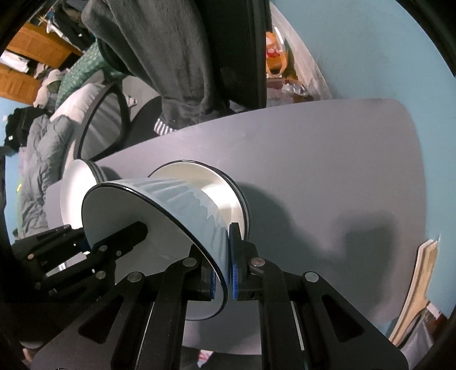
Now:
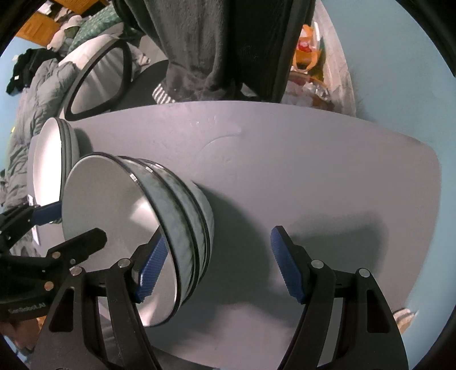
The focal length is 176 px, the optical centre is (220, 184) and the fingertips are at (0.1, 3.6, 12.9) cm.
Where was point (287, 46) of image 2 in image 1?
[259, 58]
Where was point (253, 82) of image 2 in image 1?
[239, 97]
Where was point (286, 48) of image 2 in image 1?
[259, 60]
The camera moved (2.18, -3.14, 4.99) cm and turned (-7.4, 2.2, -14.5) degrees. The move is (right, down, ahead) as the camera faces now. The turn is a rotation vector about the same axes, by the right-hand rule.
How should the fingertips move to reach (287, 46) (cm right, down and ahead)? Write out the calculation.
Match in image 1: (259, 58)
Lens distortion: too large to triangulate
Estimated depth: about 12.9 cm
Right of the camera: about 6.8 cm
Down from the camera: about -14.2 cm
From the fingertips = (right, down, depth) - fingertips = (6.8, -14.2, 12.9) - (0.1, 3.6, 12.9) = (6.7, -17.8, 0.0) cm
Is that point where the fingertips would close? no
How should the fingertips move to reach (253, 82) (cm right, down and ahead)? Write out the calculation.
Match in image 1: (239, 97)
Lens distortion: too large to triangulate
Estimated depth: about 26.2 cm
Right of the camera: about 5.6 cm
Down from the camera: about -17.6 cm
From the fingertips = (right, down, depth) - fingertips = (5.6, -17.6, 26.2) - (0.1, 3.6, 12.9) = (5.5, -21.2, 13.3) cm
Is that point where the fingertips would close? no
